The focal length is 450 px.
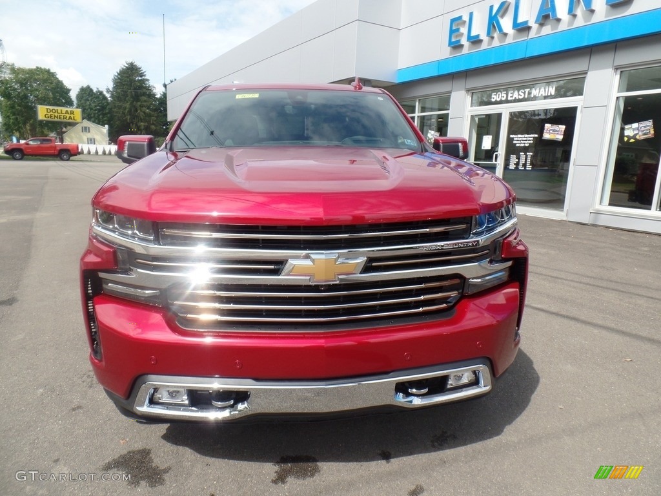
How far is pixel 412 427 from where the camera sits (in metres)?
2.40

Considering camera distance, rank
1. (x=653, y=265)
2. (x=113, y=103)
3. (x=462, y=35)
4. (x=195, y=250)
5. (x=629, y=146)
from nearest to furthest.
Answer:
1. (x=195, y=250)
2. (x=653, y=265)
3. (x=629, y=146)
4. (x=462, y=35)
5. (x=113, y=103)

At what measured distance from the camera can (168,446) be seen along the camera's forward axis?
88.0 inches

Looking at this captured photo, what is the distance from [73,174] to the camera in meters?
21.8

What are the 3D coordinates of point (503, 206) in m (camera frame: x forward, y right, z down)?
(2.05, 0.78, -0.19)

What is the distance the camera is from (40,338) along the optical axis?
3.46m

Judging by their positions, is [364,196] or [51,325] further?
[51,325]

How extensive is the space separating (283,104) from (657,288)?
4.46 metres

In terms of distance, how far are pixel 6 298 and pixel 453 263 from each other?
438cm

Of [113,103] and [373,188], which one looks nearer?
[373,188]

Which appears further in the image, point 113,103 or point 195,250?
point 113,103

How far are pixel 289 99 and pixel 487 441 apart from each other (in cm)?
256

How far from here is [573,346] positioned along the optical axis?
11.3ft

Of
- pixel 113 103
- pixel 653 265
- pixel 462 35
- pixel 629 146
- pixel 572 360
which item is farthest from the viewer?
pixel 113 103

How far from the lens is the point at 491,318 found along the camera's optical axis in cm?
196

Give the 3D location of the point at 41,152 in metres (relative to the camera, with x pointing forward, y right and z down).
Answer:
(38.09, -24.33, -8.07)

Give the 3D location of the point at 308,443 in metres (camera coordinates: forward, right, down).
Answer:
(2.26, -0.11, 0.98)

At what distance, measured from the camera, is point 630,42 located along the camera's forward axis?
8.16 m

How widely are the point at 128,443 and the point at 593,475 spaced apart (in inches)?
87.5

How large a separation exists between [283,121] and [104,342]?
1.90m

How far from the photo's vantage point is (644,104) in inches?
326

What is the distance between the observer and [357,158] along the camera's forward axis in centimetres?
242

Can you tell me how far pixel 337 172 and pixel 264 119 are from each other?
4.29 ft
